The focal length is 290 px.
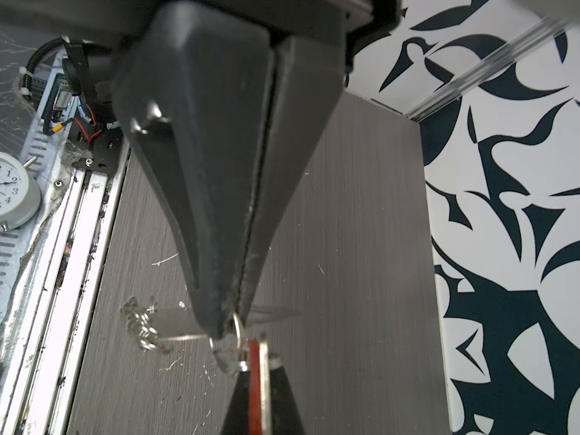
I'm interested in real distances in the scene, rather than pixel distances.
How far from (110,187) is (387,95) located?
76.0 centimetres

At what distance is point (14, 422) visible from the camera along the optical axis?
0.298m

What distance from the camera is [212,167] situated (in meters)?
0.062

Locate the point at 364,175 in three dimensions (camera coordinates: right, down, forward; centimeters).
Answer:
(17.2, -9.5, 70.2)

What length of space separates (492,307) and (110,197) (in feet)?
2.524

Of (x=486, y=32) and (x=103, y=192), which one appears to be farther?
(x=486, y=32)

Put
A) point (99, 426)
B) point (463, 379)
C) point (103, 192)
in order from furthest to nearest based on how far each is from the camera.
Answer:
point (463, 379), point (103, 192), point (99, 426)

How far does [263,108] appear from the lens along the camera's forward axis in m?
0.064

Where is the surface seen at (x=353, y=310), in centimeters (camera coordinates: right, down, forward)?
(12.2, 17.4, 58.7)

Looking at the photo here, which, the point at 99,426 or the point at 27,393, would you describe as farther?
the point at 99,426

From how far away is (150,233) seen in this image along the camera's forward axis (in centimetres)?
42.4

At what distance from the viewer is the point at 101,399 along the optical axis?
0.346 m

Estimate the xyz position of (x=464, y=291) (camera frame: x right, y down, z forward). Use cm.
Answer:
(39.9, 16.0, 70.7)

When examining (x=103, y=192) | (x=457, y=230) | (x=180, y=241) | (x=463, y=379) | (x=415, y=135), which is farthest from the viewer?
(x=415, y=135)

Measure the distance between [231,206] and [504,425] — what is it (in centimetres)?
77.9

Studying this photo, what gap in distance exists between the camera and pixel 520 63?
2.311 ft

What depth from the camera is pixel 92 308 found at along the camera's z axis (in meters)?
0.364

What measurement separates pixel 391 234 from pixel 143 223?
54.1cm

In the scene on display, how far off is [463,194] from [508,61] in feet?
0.986

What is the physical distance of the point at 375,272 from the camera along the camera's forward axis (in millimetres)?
643

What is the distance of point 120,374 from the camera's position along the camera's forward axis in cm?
36.3

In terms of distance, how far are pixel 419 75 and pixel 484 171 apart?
0.929ft
